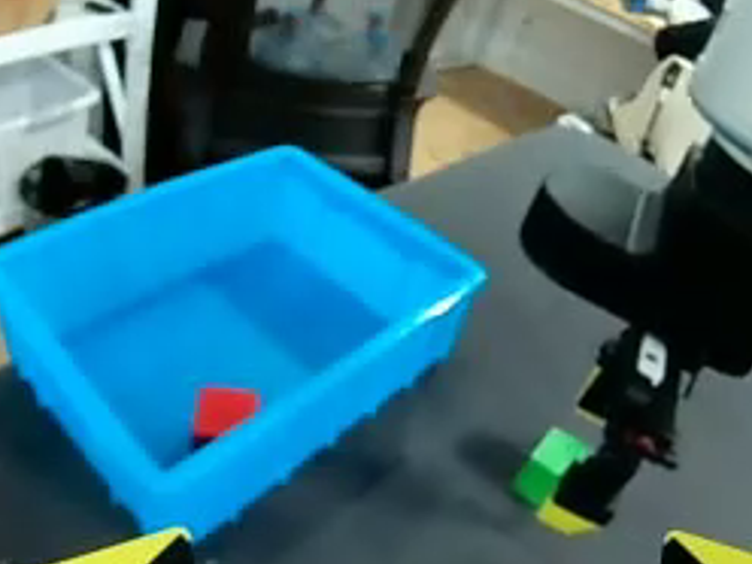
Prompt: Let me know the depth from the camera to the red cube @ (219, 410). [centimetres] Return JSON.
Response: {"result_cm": 28.9}

